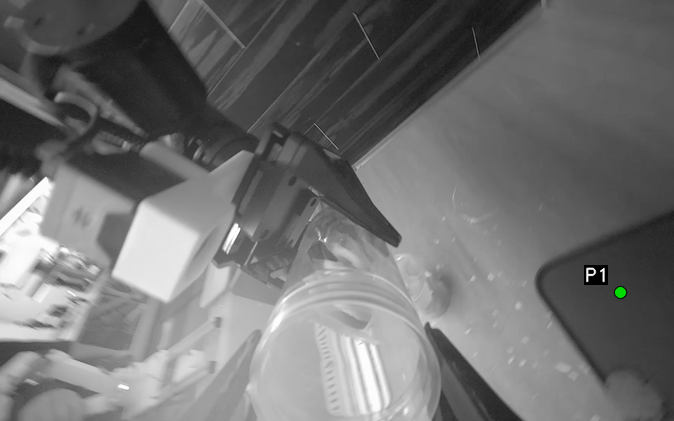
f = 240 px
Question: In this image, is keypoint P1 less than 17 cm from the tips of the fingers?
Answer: no

